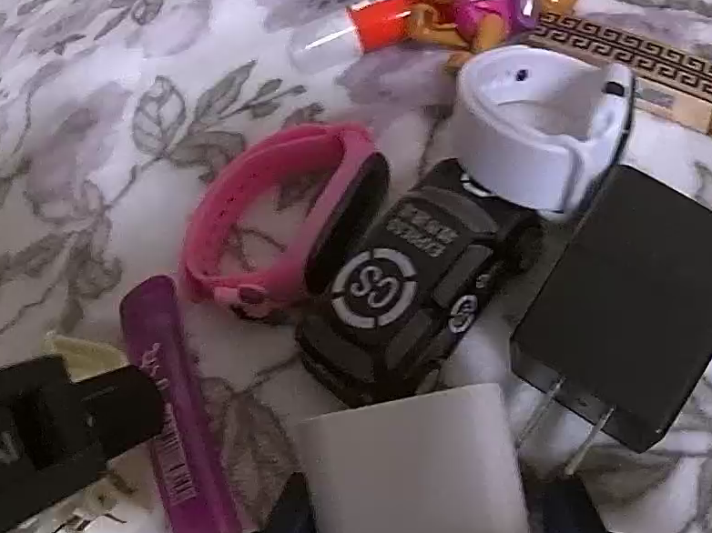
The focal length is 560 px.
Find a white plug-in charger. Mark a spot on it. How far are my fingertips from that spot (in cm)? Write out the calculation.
Where the fingertips would meet: pixel (432, 492), depth: about 12.9 cm
White plug-in charger: pixel (415, 488), depth: about 9.9 cm
Forward = object depth - fingertip depth = 9.9 - 12.9 = -3.0 cm
Right of the fingertips: about -0.3 cm
Down from the fingertips: about -0.9 cm
Distance = sqrt(forward^2 + right^2 + down^2) = sqrt((-3.0)^2 + (-0.3)^2 + (-0.9)^2) = 3.1 cm
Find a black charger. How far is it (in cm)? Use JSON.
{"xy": [643, 296], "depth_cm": 10.6}
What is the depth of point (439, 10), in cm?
16.1
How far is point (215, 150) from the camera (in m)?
0.179
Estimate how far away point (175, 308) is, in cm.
14.9
